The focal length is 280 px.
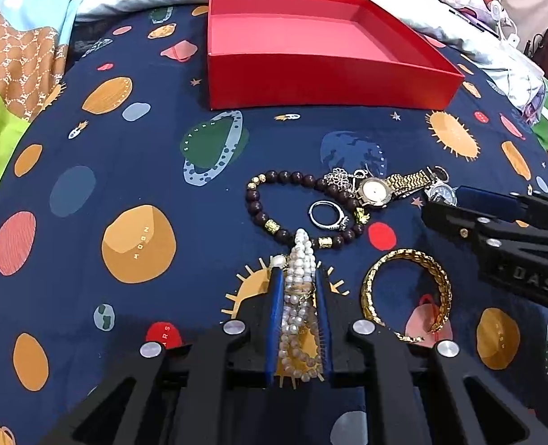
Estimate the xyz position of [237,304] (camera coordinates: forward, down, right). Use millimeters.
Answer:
(136, 42, -19)

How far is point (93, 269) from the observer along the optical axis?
13.2 cm

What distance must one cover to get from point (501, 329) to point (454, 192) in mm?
109

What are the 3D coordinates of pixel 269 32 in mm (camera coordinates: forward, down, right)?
(281, -233, -11)

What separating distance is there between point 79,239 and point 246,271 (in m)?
0.11

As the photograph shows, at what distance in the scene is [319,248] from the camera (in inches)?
6.05

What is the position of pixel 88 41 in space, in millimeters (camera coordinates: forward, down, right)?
(335, -316, -352)

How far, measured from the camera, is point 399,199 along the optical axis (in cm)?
17.9

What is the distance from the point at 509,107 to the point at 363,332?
1.563 ft

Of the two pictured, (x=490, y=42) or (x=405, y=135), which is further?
(x=490, y=42)

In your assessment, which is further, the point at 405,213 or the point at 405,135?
the point at 405,135

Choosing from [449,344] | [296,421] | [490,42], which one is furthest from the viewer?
[490,42]

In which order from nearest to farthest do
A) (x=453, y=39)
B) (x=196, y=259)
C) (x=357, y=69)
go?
(x=196, y=259), (x=357, y=69), (x=453, y=39)

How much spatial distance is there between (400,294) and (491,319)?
0.08 meters

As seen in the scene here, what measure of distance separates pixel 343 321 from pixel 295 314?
0.115 feet

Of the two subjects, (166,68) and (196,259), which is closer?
(196,259)

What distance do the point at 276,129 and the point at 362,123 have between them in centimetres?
7.4

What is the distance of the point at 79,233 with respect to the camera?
0.461ft

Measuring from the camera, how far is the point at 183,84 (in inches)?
8.47

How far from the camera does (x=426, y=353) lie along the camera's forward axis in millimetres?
68

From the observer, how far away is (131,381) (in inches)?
2.30

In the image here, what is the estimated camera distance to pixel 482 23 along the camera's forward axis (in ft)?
2.06

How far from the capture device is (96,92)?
20.5 cm
